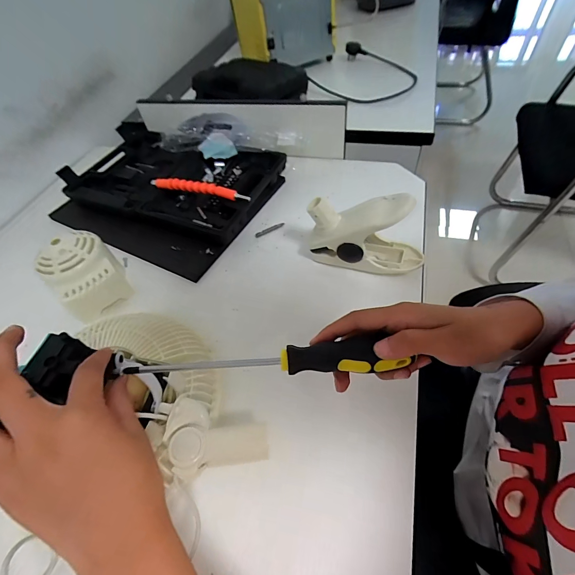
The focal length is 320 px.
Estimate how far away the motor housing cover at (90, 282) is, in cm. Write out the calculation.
Edges: (55, 237), (110, 307)
True size ~ 11.5 cm
Size in the image = sqrt((110 - 55)**2 + (307 - 237)**2) = 89 px
Depth = focal length * true size / size in the image = 320 * 11.5 / 89 = 41.3 cm
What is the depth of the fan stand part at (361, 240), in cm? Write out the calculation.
Edges: (310, 253), (422, 253)
True size ~ 13.8 cm
Size in the image = 422 - 310 = 112 px
Depth = focal length * true size / size in the image = 320 * 13.8 / 112 = 39.4 cm
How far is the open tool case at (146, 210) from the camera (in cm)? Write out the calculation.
Edges: (57, 172), (255, 216)
True size ~ 34.7 cm
Size in the image = sqrt((255 - 57)**2 + (216 - 172)**2) = 203 px
Depth = focal length * true size / size in the image = 320 * 34.7 / 203 = 54.7 cm
